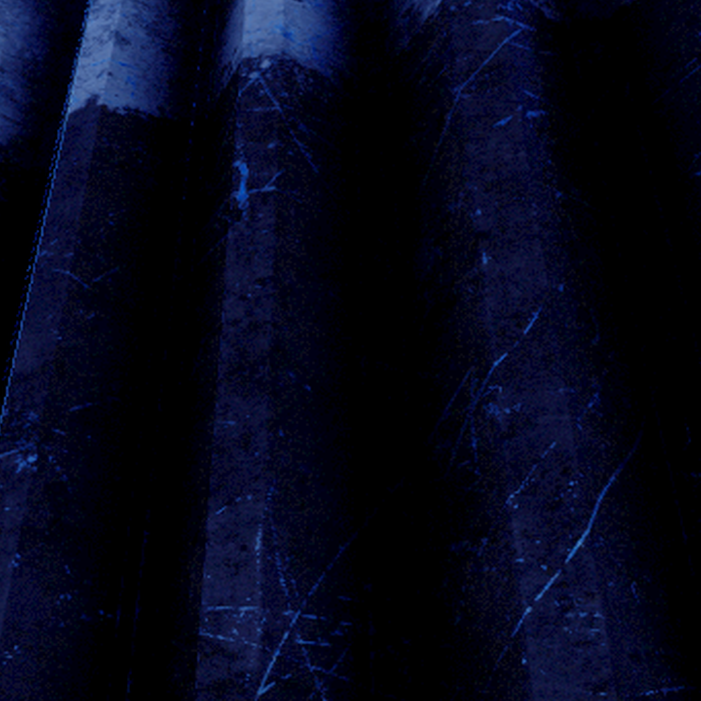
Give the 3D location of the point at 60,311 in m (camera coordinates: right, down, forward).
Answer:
(-0.66, -0.08, 1.45)

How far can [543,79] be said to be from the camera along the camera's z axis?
159cm

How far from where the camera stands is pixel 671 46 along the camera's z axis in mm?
1582

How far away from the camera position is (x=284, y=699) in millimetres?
944

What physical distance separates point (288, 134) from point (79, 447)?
0.86 metres

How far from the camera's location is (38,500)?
1.21 m

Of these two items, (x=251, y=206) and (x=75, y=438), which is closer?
(x=75, y=438)

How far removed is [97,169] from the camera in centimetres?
171

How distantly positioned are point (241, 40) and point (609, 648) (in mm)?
1646

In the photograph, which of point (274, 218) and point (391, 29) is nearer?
point (274, 218)

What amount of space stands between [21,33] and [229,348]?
5.42 ft

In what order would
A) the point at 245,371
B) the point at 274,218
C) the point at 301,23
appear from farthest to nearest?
the point at 301,23 > the point at 274,218 > the point at 245,371

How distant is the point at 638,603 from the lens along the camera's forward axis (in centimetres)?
96

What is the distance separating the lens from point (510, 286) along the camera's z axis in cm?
124

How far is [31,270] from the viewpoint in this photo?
1.62 m

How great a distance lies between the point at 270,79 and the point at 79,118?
1.78 ft

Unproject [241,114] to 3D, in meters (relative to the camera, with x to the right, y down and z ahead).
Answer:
(-0.27, -0.54, 1.67)

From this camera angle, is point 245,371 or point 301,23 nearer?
point 245,371

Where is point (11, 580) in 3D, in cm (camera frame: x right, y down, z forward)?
(-64, 43, 111)

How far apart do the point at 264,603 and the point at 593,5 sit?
158 centimetres

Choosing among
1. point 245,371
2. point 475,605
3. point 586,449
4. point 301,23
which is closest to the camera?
point 475,605

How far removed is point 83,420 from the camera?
135 cm

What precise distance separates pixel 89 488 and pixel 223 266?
1.81 feet
